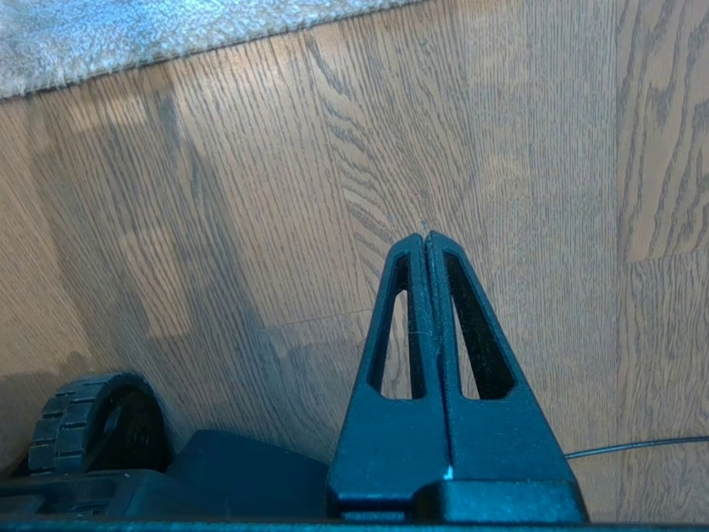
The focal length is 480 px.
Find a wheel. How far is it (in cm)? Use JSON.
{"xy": [100, 423], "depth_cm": 44.7}
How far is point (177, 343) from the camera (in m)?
0.517
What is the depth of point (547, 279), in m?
0.474
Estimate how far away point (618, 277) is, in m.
0.472
